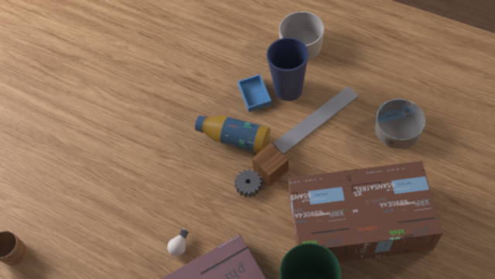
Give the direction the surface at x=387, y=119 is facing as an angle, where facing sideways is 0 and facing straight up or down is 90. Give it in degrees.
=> 90 deg.
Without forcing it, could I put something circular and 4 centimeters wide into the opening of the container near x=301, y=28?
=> Yes.
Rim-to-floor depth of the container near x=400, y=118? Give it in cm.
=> 3 centimeters.
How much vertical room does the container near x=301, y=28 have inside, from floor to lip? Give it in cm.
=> 5 centimeters.
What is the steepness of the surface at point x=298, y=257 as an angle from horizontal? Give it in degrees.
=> 89 deg.
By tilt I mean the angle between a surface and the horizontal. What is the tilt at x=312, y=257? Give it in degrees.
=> 89 deg.
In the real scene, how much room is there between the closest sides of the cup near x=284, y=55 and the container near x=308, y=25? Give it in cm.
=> 4 centimeters.
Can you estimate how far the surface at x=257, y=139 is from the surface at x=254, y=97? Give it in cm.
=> 12 centimeters.
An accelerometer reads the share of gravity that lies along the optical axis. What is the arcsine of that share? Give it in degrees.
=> 60 deg.
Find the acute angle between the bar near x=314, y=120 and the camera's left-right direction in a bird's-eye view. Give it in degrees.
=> 39 deg.
